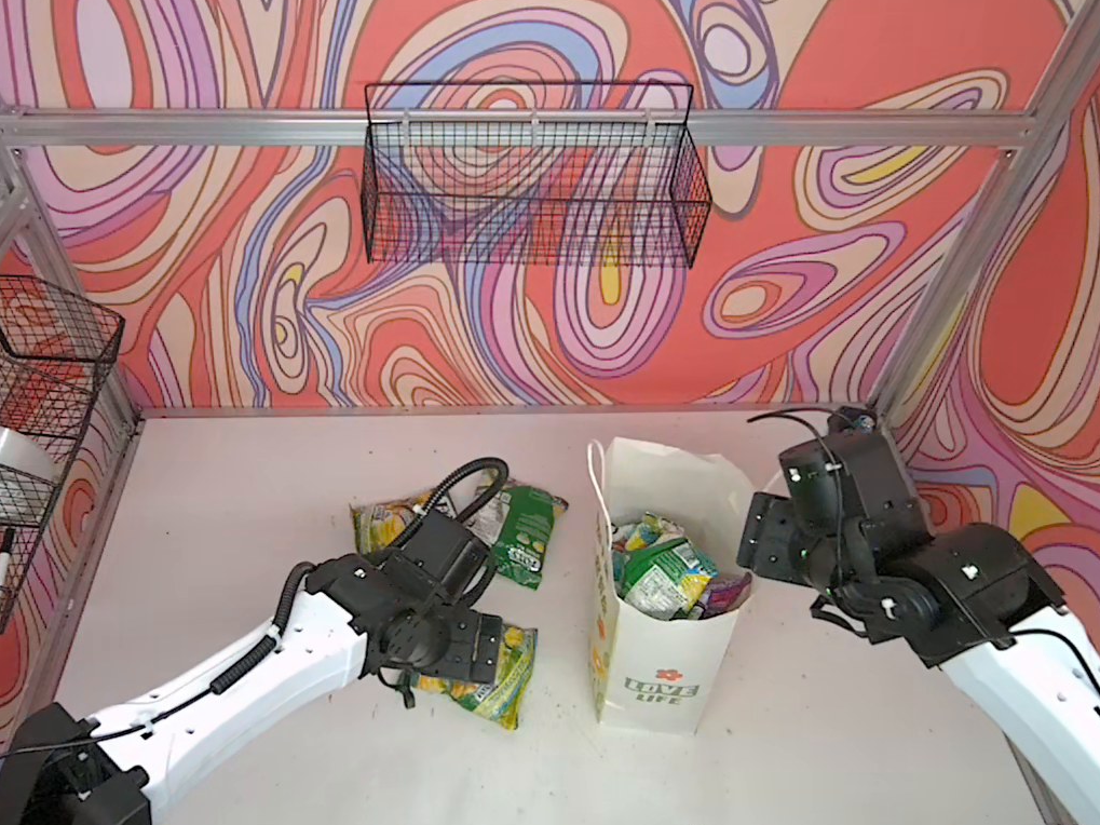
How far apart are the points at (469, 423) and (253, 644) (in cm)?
79.7
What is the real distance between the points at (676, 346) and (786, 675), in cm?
51.2
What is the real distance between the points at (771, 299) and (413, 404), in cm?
55.9
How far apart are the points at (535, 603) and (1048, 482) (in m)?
0.619
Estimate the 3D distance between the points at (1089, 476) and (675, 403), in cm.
55.7
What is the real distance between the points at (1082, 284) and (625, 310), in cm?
53.1
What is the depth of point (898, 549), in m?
0.519
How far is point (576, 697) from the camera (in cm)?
93.4
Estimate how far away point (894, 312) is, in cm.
115.9
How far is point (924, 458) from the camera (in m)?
1.195
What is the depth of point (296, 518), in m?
1.102
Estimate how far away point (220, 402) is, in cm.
126.2
